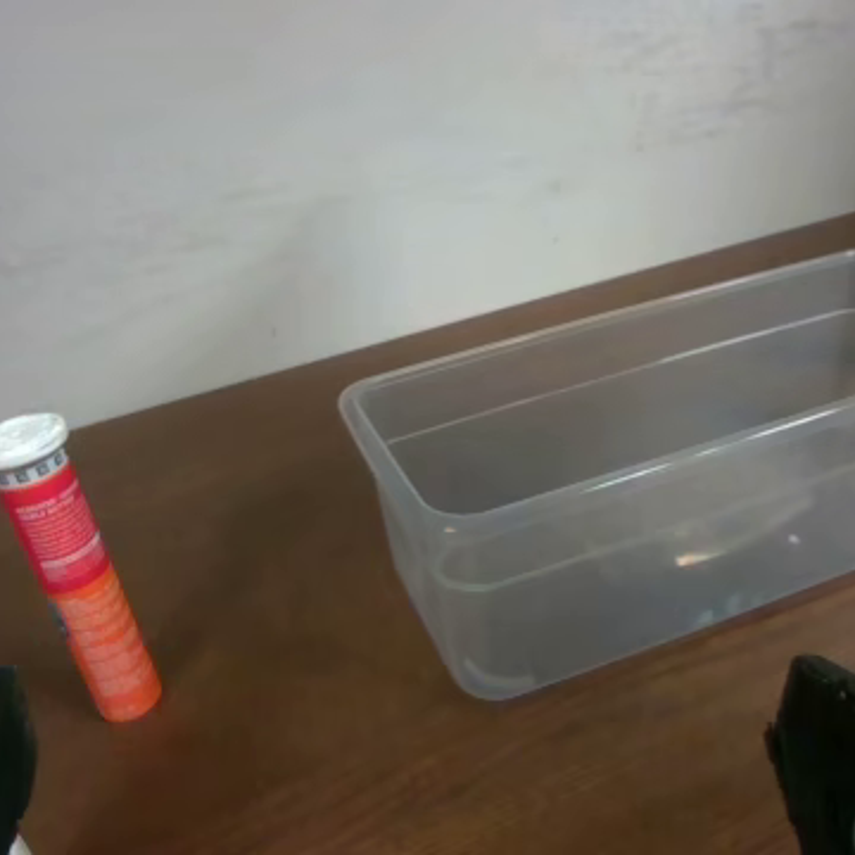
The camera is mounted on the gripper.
Q1. How far forward must the end effector still travel before its fingertips draw level with the box at [649, 464] in cm?
A1. 17.5 cm.

Q2. Quick one: lateral offset from the jaws to the box at [649, 464] in cm?
A2. 8.7 cm to the right.

